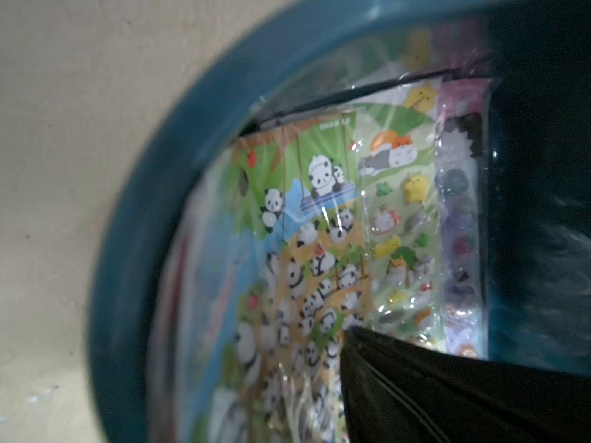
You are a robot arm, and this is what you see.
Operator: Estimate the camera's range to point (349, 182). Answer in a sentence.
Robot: Point (349, 182) sits about 99 mm away.
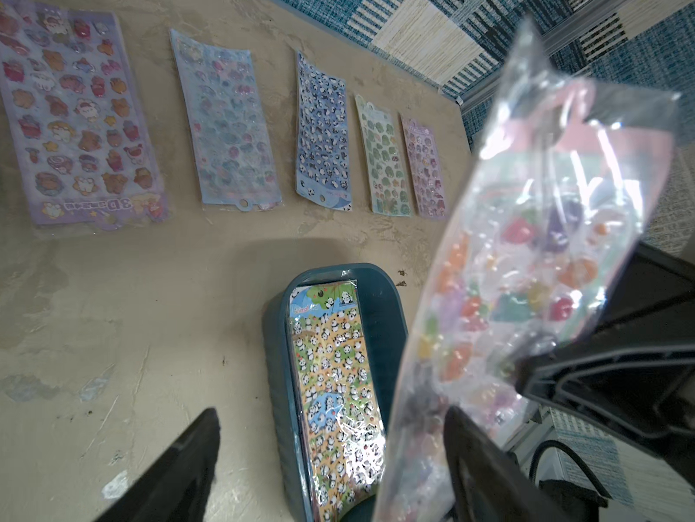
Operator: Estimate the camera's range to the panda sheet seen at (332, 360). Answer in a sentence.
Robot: The panda sheet seen at (332, 360) sits about 334 mm away.
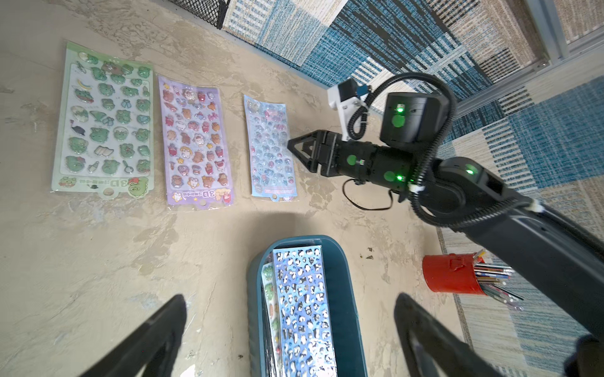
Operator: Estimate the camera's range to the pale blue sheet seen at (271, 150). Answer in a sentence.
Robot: The pale blue sheet seen at (271, 150) sits about 404 mm away.
